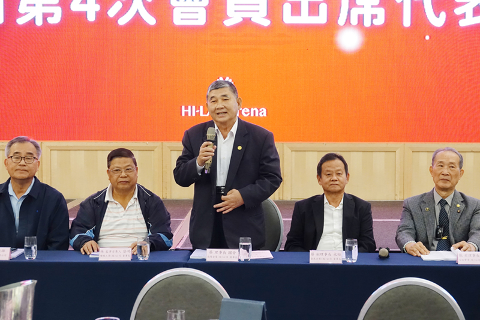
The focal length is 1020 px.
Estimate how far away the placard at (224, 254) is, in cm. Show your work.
Opposite edges: (206, 254), (238, 255)
True size ≈ 16.7 cm
Apparent size = √((238 − 206)² + (255 − 254)²) = 32 px
Distance = focal length × true size ÷ apparent size = 1020 × 16.7 ÷ 32 = 532.3 cm
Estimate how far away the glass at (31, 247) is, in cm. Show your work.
Opposite edges: (30, 236), (30, 259)
True size ≈ 12.4 cm
Apparent size = 259 − 236 = 23 px
Distance = focal length × true size ÷ apparent size = 1020 × 12.4 ÷ 23 = 549.9 cm
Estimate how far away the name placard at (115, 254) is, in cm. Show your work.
Opposite edges: (99, 254), (132, 254)
True size ≈ 17.3 cm
Apparent size = 132 − 99 = 33 px
Distance = focal length × true size ÷ apparent size = 1020 × 17.3 ÷ 33 = 534.7 cm
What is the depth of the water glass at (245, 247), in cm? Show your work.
Opposite edges: (245, 236), (245, 260)
True size ≈ 12.7 cm
Apparent size = 260 − 236 = 24 px
Distance = focal length × true size ÷ apparent size = 1020 × 12.7 ÷ 24 = 539.8 cm
